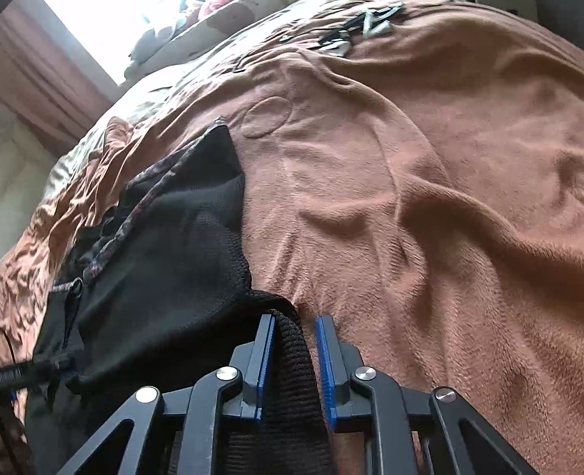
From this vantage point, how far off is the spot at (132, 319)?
6.5in
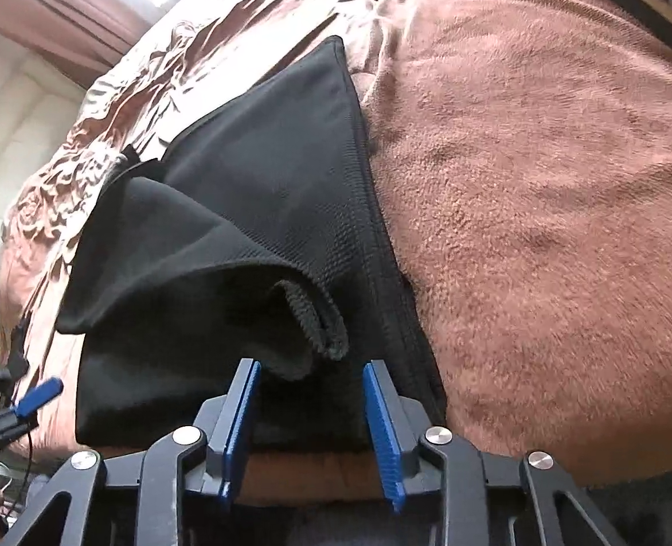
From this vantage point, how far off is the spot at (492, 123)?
6.7in
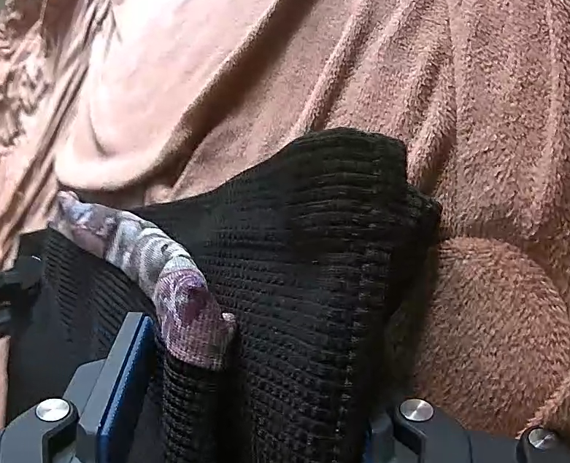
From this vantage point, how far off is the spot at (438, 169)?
4.7in
